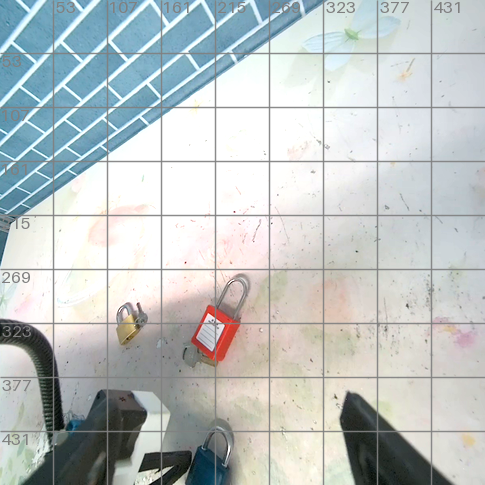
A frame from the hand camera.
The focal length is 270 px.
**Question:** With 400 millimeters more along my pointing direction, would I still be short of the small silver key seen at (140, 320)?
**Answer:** no

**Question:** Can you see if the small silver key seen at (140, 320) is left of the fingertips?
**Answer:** yes

